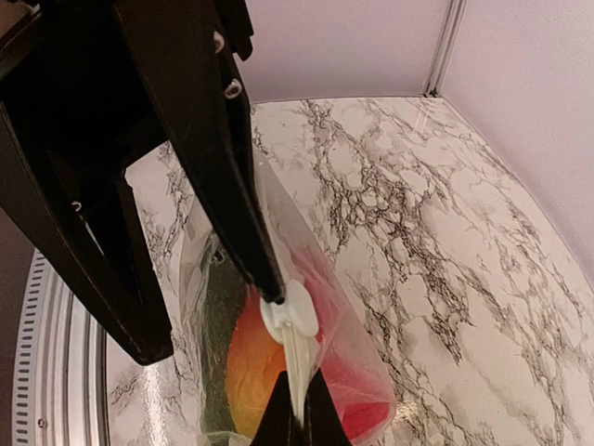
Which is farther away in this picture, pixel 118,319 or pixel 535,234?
Pixel 535,234
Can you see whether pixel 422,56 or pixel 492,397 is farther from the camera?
Pixel 422,56
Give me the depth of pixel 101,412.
Around 9.9in
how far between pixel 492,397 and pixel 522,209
Around 13.5in
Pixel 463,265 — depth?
Around 15.2in
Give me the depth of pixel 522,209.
Around 18.2in
